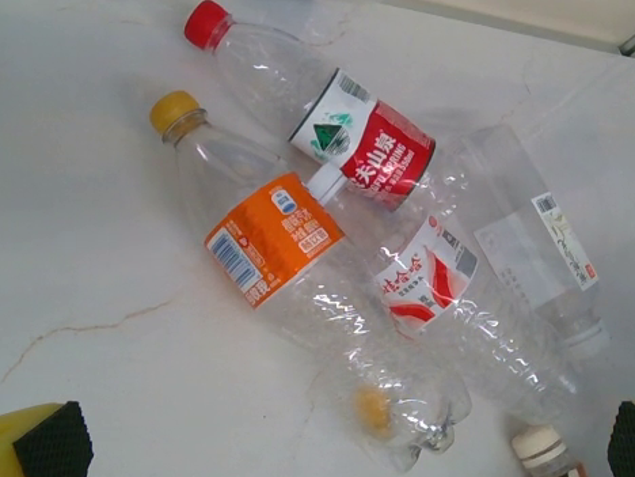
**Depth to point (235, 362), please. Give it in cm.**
I'd estimate 32.1cm.

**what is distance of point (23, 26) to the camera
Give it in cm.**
It's about 35.0cm away.

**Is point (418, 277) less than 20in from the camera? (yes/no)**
yes

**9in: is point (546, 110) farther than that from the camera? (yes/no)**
yes

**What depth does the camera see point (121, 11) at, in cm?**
38.5cm, roughly.

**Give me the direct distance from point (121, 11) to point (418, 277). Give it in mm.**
Roughly 283mm in a straight line.

